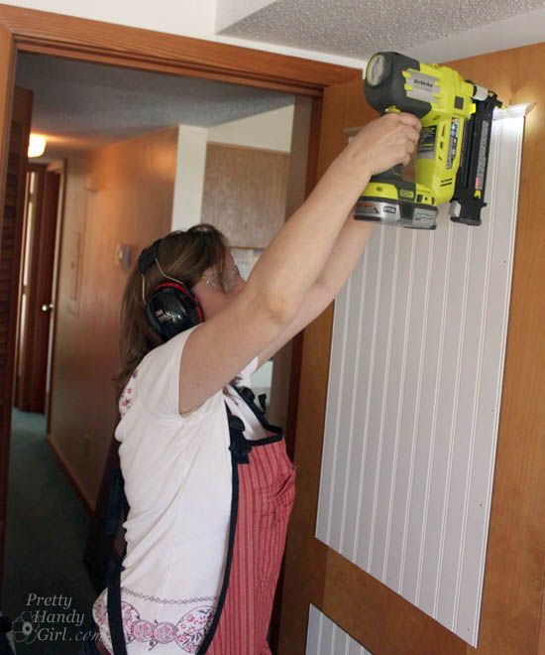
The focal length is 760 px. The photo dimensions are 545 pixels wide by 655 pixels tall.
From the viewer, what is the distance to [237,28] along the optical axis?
1.91 meters

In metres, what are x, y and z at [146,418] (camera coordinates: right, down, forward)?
(-0.24, 0.17, 1.43)

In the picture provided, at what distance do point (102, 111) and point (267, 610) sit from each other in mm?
2737

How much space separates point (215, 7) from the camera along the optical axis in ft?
6.44

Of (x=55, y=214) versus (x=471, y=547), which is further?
(x=55, y=214)

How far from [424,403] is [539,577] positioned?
44cm

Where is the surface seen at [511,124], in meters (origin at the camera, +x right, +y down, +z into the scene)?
(0.46, -0.39, 1.48)

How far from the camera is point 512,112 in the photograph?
1.47 m

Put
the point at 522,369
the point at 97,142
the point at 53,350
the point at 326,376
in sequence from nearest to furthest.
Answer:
the point at 522,369 < the point at 326,376 < the point at 97,142 < the point at 53,350

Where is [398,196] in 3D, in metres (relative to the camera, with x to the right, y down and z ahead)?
(0.21, -0.22, 1.27)

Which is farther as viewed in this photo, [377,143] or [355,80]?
[355,80]

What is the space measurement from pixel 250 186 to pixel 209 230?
8.34 feet

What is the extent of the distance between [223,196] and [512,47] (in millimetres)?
2392

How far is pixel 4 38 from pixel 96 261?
322 cm

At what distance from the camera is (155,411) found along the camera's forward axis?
1405 mm

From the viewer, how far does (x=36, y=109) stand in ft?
12.5

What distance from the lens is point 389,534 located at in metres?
1.79

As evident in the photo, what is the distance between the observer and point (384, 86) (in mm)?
1213

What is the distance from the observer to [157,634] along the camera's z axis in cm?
145

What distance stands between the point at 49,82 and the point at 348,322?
1.84m

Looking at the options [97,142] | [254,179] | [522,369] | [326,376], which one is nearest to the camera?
[522,369]

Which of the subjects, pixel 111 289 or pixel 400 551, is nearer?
pixel 400 551

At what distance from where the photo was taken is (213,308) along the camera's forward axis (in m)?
1.56
